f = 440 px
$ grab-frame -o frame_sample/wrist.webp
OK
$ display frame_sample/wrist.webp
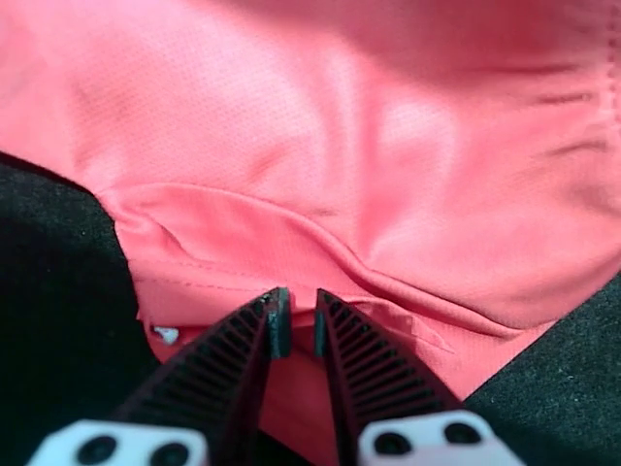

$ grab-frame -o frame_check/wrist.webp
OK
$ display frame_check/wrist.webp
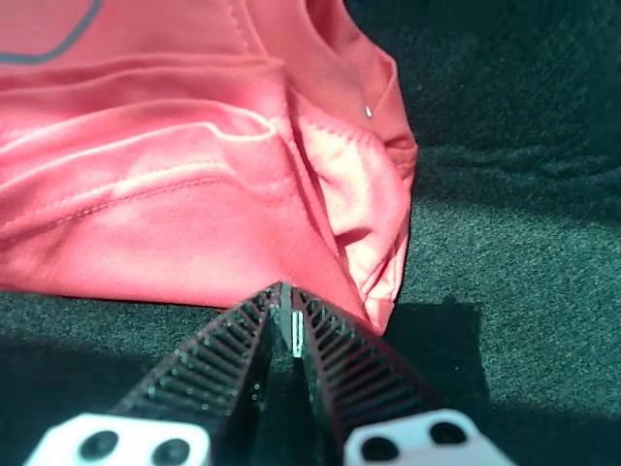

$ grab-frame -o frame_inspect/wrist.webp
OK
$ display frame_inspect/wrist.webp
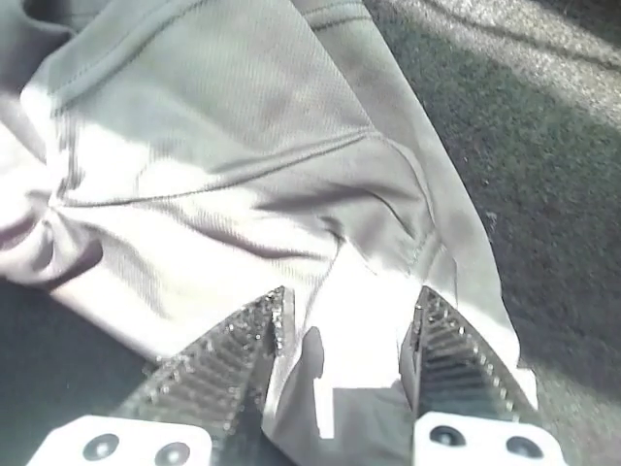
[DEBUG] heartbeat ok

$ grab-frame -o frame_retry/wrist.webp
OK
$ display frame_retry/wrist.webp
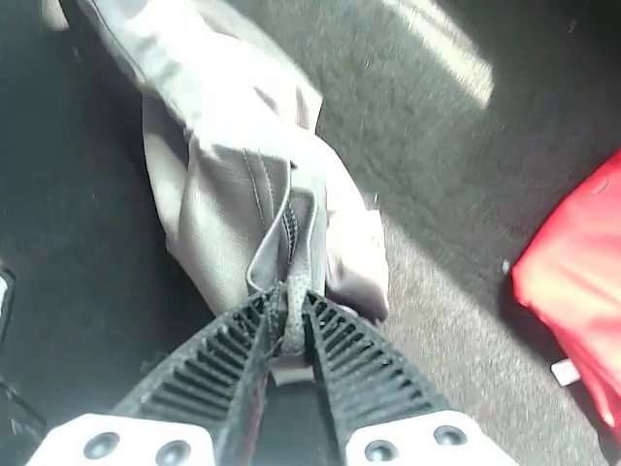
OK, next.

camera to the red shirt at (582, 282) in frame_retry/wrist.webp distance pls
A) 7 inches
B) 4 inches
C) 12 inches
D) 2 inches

C

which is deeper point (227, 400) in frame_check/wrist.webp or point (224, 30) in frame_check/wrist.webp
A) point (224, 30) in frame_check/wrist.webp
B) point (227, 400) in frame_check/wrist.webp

A

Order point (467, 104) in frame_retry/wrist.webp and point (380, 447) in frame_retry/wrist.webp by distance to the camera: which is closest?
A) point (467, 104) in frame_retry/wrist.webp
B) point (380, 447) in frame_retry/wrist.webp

B

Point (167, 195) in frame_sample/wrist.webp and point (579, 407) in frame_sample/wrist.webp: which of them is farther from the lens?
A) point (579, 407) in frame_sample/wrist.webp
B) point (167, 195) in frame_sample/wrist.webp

A

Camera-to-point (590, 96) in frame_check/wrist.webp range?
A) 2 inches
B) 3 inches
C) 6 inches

C

